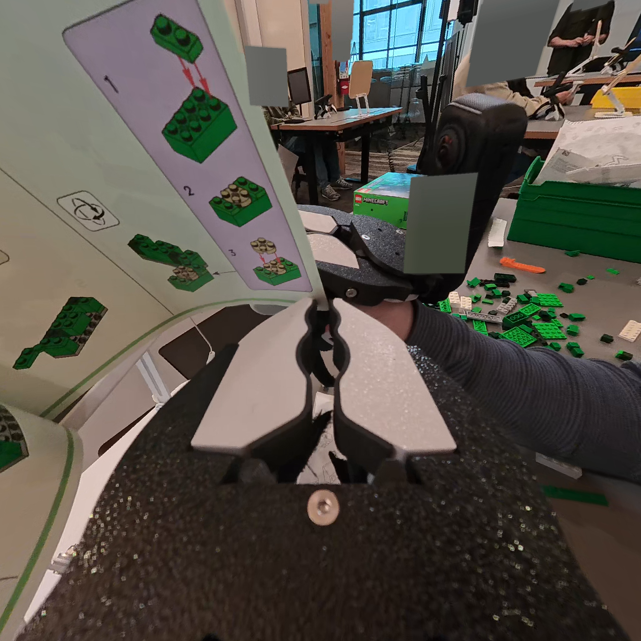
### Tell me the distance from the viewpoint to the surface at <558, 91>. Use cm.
172.6

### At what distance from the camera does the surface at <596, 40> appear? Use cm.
266.3

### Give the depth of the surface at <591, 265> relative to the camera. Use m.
0.512

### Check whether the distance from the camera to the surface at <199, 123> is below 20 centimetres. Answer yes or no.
Yes

